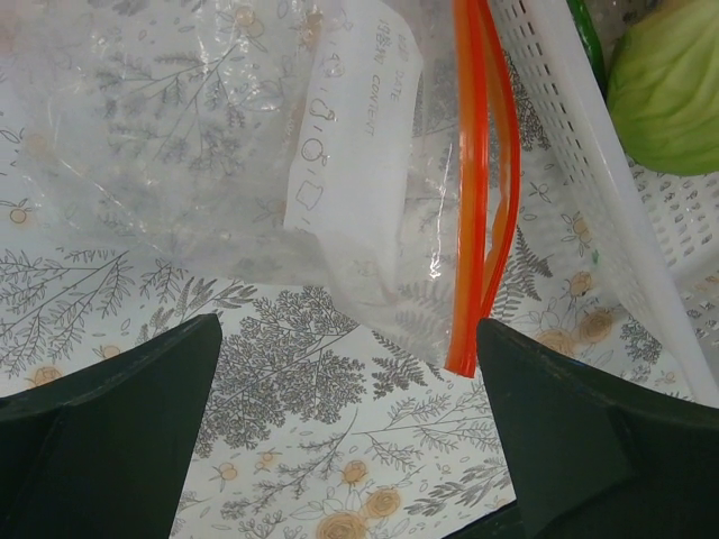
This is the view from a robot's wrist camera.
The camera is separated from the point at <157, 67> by 24.5 centimeters.
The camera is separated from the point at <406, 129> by 18.2 centimeters.
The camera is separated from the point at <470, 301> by 18.0 centimeters.
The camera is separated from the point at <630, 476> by 6.8 centimeters.
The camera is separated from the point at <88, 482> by 7.7 centimeters.
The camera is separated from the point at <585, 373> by 9.5 centimeters.
